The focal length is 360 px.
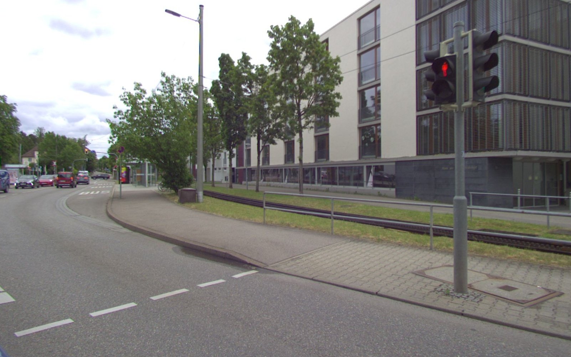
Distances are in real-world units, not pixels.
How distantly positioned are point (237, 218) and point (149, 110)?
10624 millimetres

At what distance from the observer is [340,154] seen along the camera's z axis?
95.1 feet

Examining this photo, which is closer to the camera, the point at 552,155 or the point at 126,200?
the point at 552,155

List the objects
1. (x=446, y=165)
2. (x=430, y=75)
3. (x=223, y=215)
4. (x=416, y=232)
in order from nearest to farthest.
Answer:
1. (x=430, y=75)
2. (x=416, y=232)
3. (x=223, y=215)
4. (x=446, y=165)

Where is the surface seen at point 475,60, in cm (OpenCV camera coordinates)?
(228, -139, 437)

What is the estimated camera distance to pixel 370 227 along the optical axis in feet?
33.1

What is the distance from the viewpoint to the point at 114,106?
1937 cm

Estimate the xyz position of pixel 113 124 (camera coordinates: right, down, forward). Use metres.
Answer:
(-9.09, -2.77, 18.23)

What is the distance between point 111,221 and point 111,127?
8.93 m

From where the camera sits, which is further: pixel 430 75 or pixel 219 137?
pixel 219 137

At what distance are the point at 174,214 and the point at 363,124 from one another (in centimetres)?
1753

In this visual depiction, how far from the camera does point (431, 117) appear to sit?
20991 mm

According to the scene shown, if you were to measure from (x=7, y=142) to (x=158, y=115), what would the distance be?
64655 millimetres

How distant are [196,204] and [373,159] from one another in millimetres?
12692

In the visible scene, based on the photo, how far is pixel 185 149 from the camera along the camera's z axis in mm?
19683

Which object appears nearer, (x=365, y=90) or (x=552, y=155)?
(x=552, y=155)

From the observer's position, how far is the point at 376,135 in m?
28.7

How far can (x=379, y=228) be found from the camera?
32.9 ft

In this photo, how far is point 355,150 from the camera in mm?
27304

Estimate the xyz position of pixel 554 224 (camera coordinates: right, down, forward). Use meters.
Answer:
(7.59, 1.25, 10.49)

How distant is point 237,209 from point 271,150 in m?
27.5

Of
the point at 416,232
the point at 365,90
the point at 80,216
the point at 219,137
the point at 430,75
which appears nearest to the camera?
the point at 430,75

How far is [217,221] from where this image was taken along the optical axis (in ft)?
35.6
